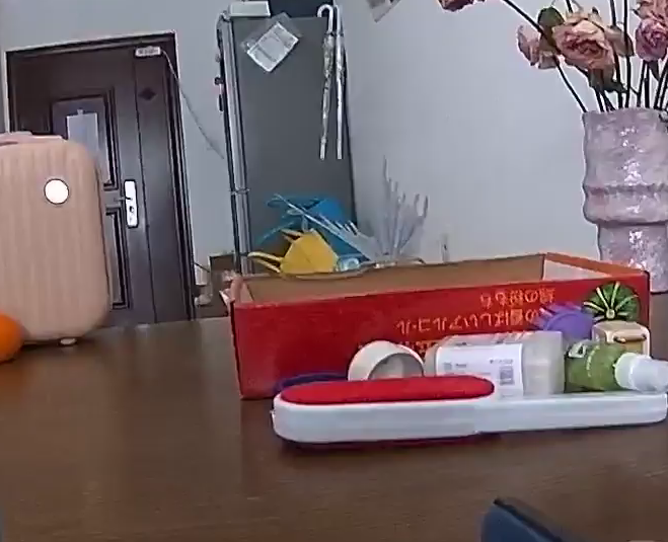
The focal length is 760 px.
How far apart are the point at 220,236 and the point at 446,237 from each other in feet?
9.70

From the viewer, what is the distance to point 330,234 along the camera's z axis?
9.787 feet

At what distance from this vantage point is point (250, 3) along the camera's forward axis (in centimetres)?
342.9

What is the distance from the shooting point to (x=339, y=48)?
3.45m

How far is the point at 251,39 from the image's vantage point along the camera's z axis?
3.40 m

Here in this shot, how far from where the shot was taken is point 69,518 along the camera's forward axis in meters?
0.33

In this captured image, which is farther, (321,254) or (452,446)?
(321,254)

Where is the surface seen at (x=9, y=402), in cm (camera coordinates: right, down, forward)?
(-25.6, 10.4, 55.7)

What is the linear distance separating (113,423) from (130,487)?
4.98 inches

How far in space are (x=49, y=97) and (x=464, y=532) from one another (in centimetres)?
517.2

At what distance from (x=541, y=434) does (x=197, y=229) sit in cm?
482.7

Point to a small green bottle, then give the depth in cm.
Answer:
(618, 368), 44.4 cm

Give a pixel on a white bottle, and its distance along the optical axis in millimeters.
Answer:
(502, 363), 457 millimeters

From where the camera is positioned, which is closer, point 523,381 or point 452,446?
point 452,446

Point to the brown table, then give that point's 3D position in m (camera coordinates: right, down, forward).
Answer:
[147, 482], at (-0.096, 0.111, 0.377)

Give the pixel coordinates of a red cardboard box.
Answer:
(451,320)

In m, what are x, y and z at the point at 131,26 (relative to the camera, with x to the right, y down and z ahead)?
(-1.362, -1.706, 4.926)

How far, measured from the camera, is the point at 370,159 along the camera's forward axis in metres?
3.19

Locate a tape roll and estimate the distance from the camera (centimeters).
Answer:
[385,363], 47.9 centimeters

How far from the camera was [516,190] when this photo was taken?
1835mm

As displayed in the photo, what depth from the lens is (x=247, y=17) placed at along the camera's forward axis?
339.3 centimetres
